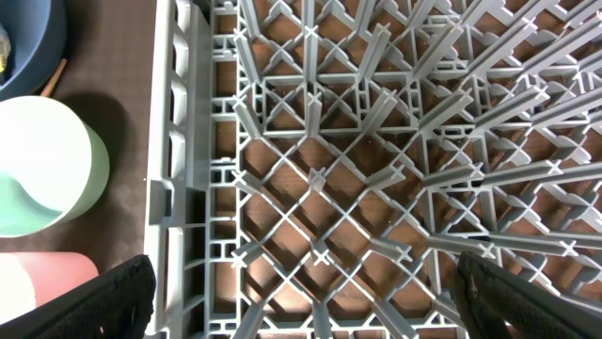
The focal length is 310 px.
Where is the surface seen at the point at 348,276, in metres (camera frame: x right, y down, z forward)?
(0.045, 0.097, 0.273)

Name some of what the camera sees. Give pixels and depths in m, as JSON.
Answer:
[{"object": "rack", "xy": [310, 179], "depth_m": 0.272}]

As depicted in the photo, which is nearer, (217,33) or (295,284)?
(295,284)

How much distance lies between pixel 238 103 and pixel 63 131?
0.19 m

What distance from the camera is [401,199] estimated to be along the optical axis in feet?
0.95

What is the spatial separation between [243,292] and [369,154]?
0.569 ft

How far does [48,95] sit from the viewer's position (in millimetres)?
307

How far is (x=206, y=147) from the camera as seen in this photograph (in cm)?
28.1

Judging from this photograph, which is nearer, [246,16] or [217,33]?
[246,16]

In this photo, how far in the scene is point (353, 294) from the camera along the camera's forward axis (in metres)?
0.28

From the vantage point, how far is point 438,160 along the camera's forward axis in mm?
292

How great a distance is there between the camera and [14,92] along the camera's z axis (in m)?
0.28

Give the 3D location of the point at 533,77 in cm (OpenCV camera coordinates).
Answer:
(23.1, -8.8, 29.6)

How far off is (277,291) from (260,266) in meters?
0.03

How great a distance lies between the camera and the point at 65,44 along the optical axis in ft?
1.01

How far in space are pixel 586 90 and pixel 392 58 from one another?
0.622ft

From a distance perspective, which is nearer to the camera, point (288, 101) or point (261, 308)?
point (261, 308)

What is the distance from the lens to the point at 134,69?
0.32 metres
